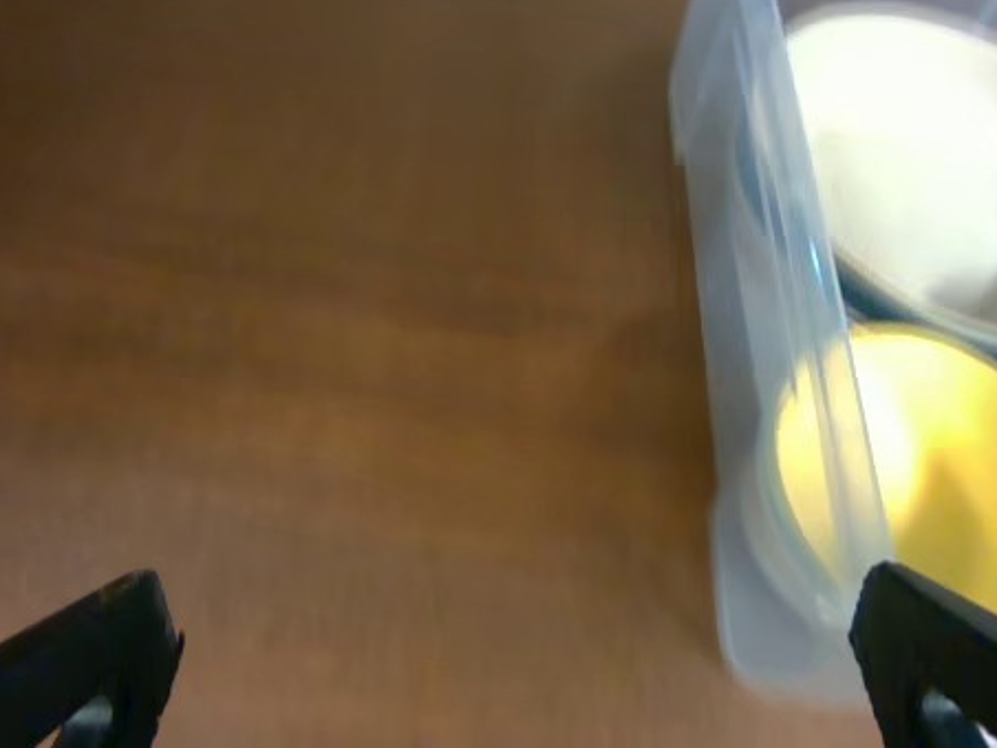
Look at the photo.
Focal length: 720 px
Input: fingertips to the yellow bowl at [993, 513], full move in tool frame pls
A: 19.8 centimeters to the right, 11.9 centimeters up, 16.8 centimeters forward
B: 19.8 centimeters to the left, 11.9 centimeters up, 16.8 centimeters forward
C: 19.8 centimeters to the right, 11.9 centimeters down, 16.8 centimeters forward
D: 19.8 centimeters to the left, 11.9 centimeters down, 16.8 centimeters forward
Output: C
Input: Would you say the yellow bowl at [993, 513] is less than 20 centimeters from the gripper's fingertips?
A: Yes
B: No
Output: B
